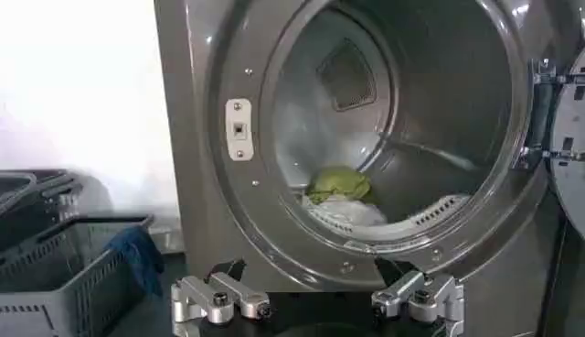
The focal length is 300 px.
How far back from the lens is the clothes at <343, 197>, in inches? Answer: Along the camera's viewing axis, the clothes at <343, 197> is 4.6 in out.
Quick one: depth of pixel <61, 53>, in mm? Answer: The estimated depth of pixel <61, 53> from the camera is 101 mm.
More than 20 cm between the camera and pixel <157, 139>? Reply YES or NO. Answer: NO
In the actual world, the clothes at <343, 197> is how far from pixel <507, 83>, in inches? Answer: The vector from the clothes at <343, 197> to pixel <507, 83> has a length of 2.6 in.
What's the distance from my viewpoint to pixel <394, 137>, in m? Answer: The z-distance from the camera to pixel <394, 137> is 0.127 m.
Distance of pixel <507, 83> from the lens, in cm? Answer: Pixel <507, 83> is at a depth of 6.5 cm.
